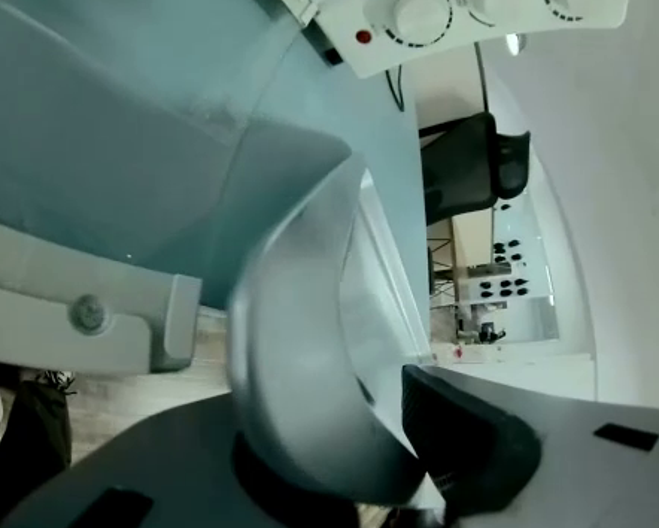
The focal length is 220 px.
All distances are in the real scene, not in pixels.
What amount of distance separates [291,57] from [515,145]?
940 millimetres

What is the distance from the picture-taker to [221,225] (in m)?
0.107

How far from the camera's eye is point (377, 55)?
0.145 meters

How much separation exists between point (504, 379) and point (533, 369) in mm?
371

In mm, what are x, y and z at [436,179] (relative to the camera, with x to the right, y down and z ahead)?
(434, -356, 833)

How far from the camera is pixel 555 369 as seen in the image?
5.467 ft

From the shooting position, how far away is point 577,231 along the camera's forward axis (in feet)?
5.679

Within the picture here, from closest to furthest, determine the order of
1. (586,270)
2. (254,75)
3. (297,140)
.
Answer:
(254,75) → (297,140) → (586,270)

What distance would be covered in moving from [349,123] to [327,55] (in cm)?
7.6

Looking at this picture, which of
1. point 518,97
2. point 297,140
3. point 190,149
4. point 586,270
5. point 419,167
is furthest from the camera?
point 518,97

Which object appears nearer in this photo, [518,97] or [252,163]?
[252,163]

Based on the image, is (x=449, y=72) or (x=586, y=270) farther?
(x=586, y=270)

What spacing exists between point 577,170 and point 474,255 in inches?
86.88

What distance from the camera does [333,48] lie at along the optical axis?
184 millimetres

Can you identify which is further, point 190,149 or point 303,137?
point 303,137

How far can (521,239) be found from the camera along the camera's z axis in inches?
142.76

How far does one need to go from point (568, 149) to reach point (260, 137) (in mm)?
4035

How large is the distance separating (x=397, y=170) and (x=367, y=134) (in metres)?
0.108

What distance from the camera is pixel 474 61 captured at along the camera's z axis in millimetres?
486

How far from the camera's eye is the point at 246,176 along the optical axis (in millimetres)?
119

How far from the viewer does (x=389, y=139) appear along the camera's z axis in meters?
0.325

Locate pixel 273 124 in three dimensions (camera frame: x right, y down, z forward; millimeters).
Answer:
(-39, -89, 134)

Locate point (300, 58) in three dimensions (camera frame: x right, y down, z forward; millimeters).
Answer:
(-33, -169, 152)
